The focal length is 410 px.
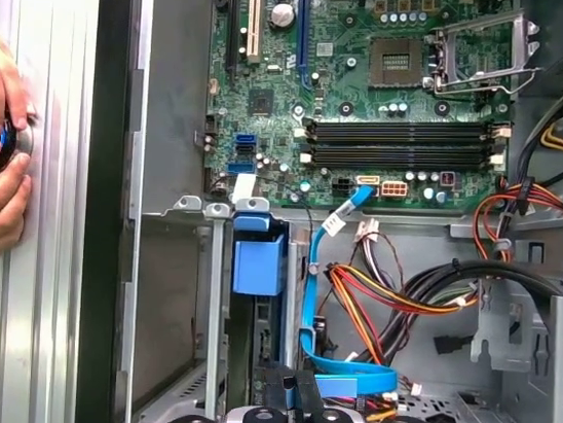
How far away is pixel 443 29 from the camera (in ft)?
1.076

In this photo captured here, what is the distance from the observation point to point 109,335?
19.1cm

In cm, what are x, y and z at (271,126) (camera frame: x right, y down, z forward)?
(-0.9, -7.2, 34.8)

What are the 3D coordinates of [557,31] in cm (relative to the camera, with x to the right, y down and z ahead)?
(17.8, -11.6, 27.4)

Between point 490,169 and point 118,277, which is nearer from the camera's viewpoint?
point 118,277

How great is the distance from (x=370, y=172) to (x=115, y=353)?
231mm

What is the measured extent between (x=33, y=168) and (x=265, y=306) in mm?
329

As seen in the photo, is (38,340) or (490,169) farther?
(38,340)

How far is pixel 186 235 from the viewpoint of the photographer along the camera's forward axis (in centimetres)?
32.5

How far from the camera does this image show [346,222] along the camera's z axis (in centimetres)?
34.2

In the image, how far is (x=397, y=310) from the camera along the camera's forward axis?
0.933 feet

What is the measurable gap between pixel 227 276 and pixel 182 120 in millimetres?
149

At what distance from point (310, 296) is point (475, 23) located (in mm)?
239

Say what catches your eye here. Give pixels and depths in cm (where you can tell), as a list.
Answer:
- flat blue cable (310, 295)
- motherboard (377, 81): 33.6 cm

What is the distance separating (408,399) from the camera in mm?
312

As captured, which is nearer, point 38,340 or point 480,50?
point 480,50

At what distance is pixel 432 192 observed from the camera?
31.7 cm

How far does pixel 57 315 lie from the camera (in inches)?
15.30
